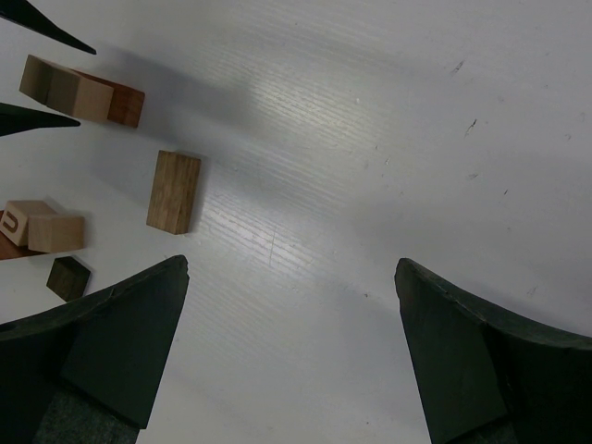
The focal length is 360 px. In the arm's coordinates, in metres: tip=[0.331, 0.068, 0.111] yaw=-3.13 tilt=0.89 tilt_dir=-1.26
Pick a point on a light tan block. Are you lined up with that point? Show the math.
Light tan block: at (17, 215)
Where the gripper would land if lowered straight down: (348, 242)
Offset right in the image: about -0.284 m
Offset up in the image: about 0.015 m
Image right, in the arm's axes = (cos(yaw), sin(yaw)) = (cos(-3.13), sin(-3.13)) = (-1.000, -0.012)
Image up, in the arm's axes = (-sin(yaw), cos(yaw)) = (0.012, -1.000)
Move = offset right * image right + offset up * image up = -0.284 * (-1.000, -0.012) + 0.015 * (0.012, -1.000) = (0.284, -0.012) m
Target = tip + move = (0.331, 0.068) + (0.284, -0.012) = (0.615, 0.056) m
Length of the move = sqrt(0.284^2 + (-0.012)^2) = 0.284 m
Lined up (within 0.02 m)? 0.284 >= 0.02, so no
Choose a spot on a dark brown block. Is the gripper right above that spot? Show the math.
Dark brown block: at (178, 170)
Where the gripper would land if lowered straight down: (348, 242)
Offset right in the image: about -0.125 m
Offset up in the image: about 0.050 m
Image right, in the arm's axes = (cos(yaw), sin(yaw)) = (cos(-3.13), sin(-3.13)) = (-1.000, -0.012)
Image up, in the arm's axes = (-sin(yaw), cos(yaw)) = (0.012, -1.000)
Move = offset right * image right + offset up * image up = -0.125 * (-1.000, -0.012) + 0.050 * (0.012, -1.000) = (0.126, -0.049) m
Target = tip + move = (0.331, 0.068) + (0.126, -0.049) = (0.457, 0.019) m
Length of the move = sqrt(0.126^2 + (-0.049)^2) = 0.135 m
Lined up (within 0.02 m)? 0.135 >= 0.02, so no
